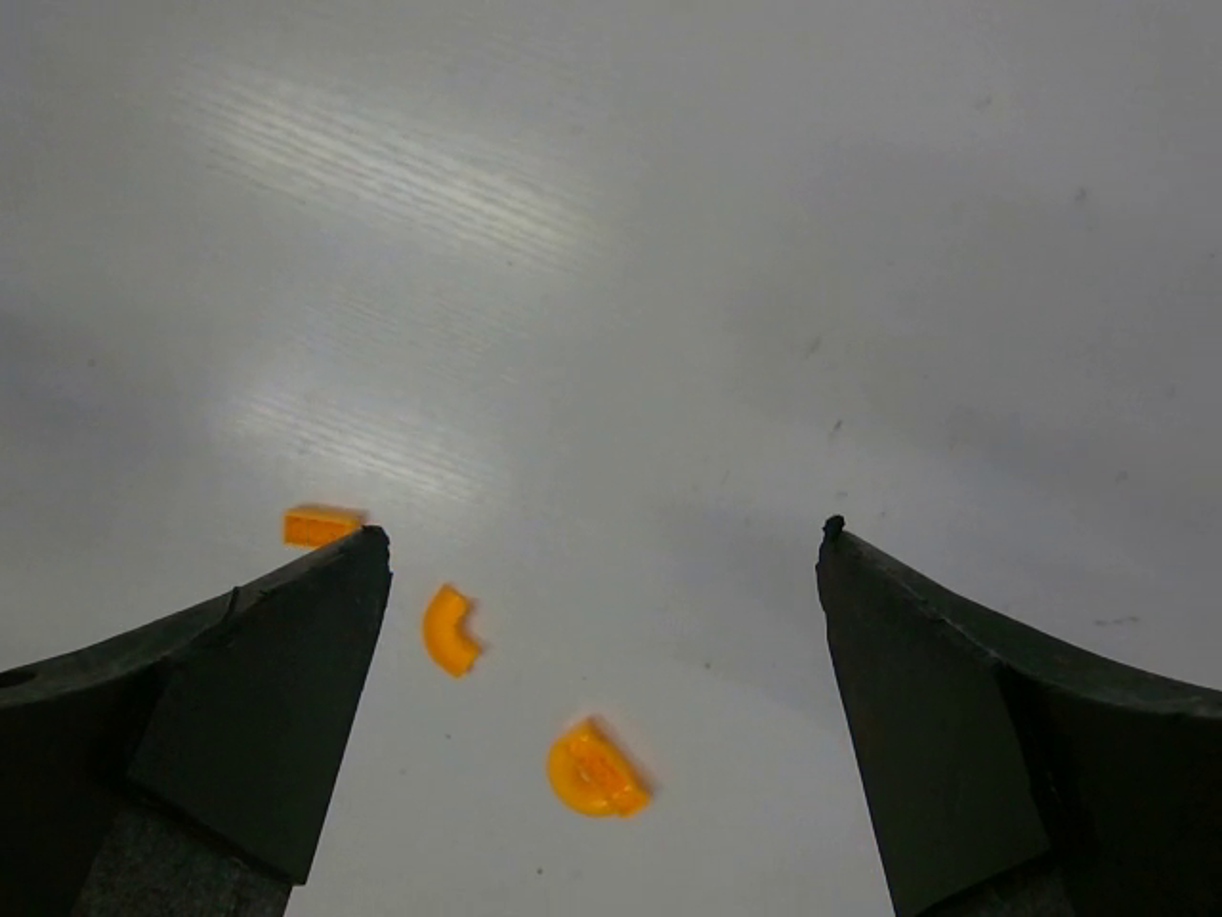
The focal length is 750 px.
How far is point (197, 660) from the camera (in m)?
0.086
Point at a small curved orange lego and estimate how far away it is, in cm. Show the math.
Position in the image: (592, 774)
Endpoints: (559, 738), (625, 817)
Size in pixels = sqrt((625 - 559)^2 + (817 - 738)^2) = 103 px
True size: about 4.8 cm
Depth = focal length * true size / size in pixels = 750 * 4.8 / 103 = 35.0 cm
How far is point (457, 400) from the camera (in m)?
0.335
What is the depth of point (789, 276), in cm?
31.3
